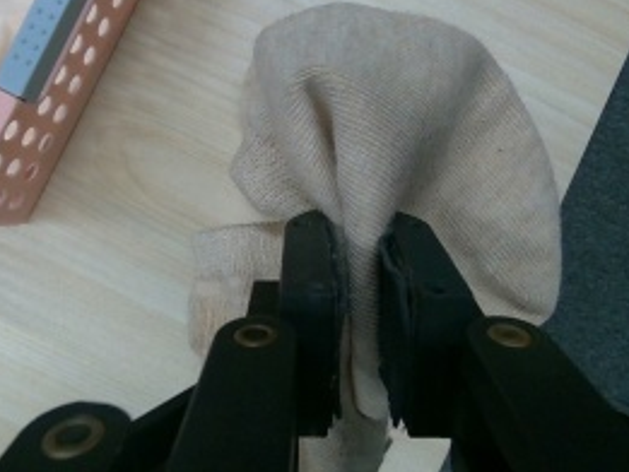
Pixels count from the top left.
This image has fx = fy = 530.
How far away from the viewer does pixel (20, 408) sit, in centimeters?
Maybe 25.9 centimeters.

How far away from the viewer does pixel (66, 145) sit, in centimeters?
Maybe 25.9 centimeters.

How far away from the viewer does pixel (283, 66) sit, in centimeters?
Maybe 11.3 centimeters.

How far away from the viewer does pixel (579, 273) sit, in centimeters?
Maybe 94.8 centimeters.

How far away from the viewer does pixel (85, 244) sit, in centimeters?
Maybe 26.0 centimeters.

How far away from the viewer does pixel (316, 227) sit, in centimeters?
Maybe 10.8 centimeters.

